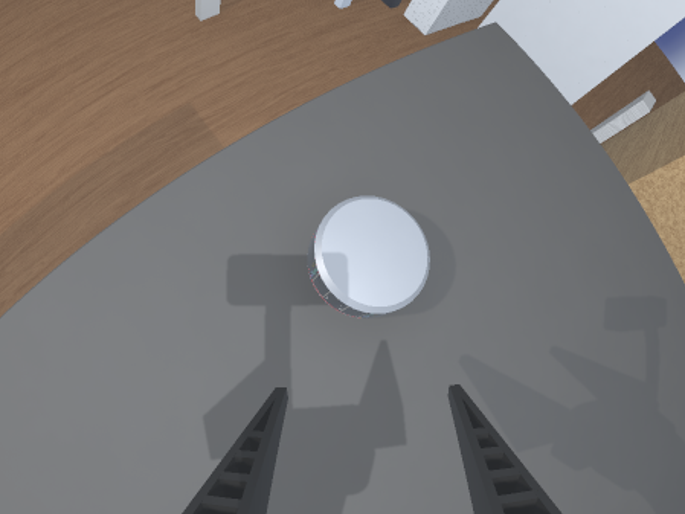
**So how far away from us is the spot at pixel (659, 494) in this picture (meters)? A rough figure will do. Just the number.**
0.32

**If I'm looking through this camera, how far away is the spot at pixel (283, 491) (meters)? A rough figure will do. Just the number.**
0.24

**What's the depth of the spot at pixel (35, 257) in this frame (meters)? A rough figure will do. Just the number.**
0.99

